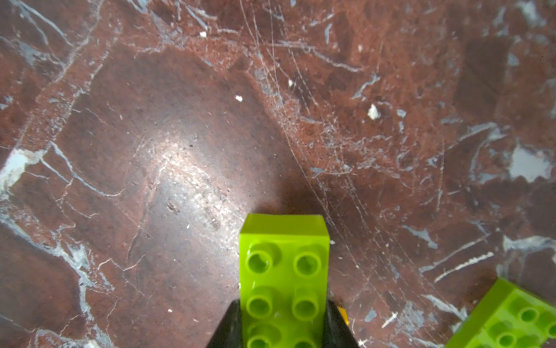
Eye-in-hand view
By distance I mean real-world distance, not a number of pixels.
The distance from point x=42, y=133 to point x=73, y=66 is 3.9 centimetres.
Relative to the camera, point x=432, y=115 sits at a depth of 10.6 centimetres.
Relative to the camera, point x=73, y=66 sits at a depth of 11.5 centimetres.
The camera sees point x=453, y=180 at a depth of 11.1 centimetres.
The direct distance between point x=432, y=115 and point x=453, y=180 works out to 3.3 centimetres.
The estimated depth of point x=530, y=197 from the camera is 11.0 centimetres.
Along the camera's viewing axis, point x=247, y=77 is 10.9 centimetres out.
